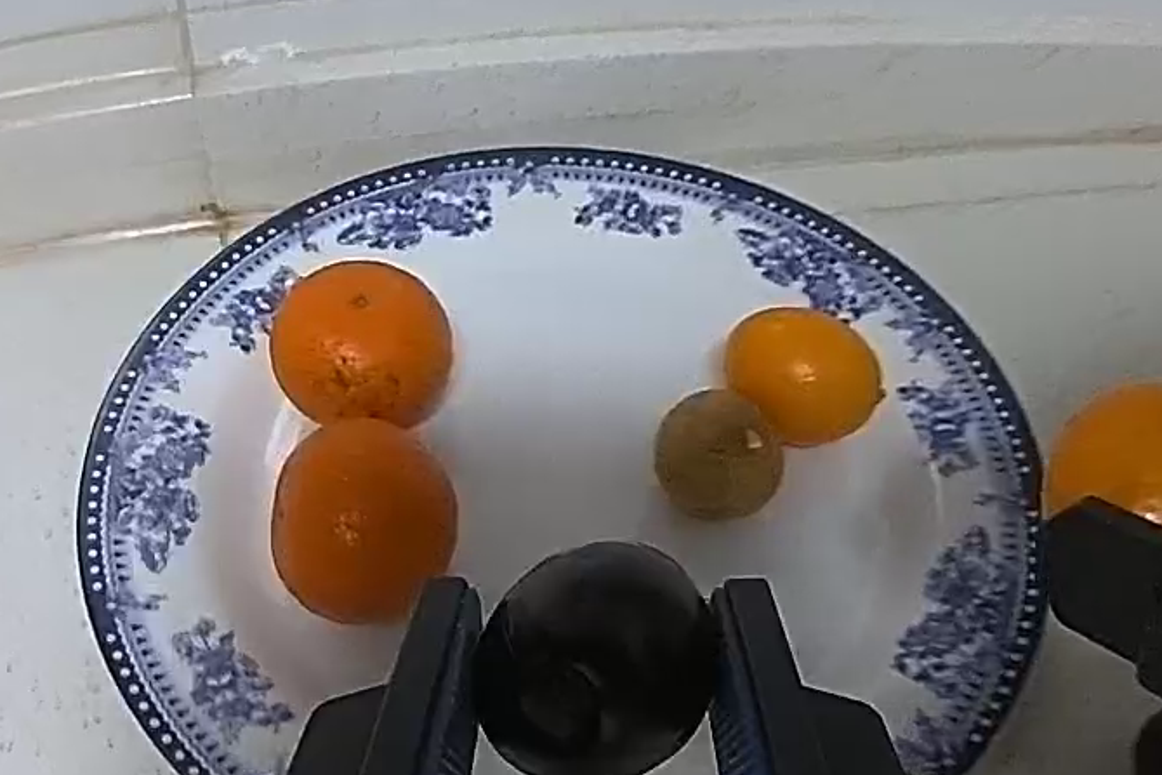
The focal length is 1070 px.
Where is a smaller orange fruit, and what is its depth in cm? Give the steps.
Pixel: (801, 374)
Opposite edges: (747, 317), (861, 428)
Size in pixels = √((861 − 747)² + (428 − 317)²) = 159 px
Physical size ≈ 3.7 cm
Depth = focal length × physical size / size in pixels = 1070 × 3.7 / 159 = 24.9 cm
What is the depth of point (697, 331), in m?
0.273
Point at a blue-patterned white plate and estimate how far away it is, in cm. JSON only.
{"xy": [153, 443], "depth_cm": 22.5}
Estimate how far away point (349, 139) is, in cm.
29.4
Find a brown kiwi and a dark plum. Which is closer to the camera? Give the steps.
Brown kiwi: at (716, 454), depth ≈ 21.9 cm
Dark plum: at (594, 683), depth ≈ 10.3 cm
Compare the depths: 10.3 < 21.9
Answer: dark plum
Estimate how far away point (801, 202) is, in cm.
29.7
